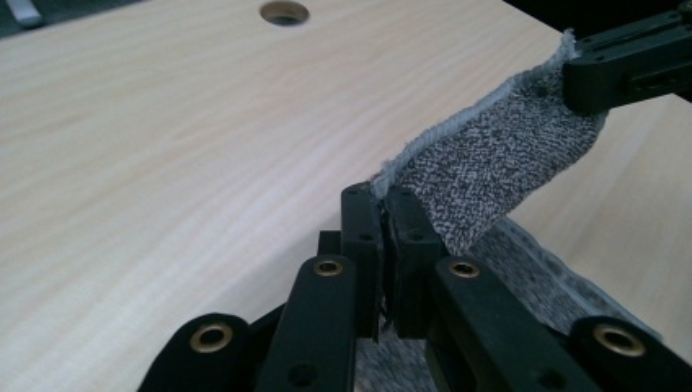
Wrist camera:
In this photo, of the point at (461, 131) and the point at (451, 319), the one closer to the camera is the point at (451, 319).
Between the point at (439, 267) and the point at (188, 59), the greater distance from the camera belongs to the point at (188, 59).
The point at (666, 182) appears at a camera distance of 29.4 cm.
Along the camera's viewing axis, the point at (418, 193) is 10.7 cm out.
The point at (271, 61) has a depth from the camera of 31.1 cm.
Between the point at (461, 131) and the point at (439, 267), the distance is 6.4 cm.
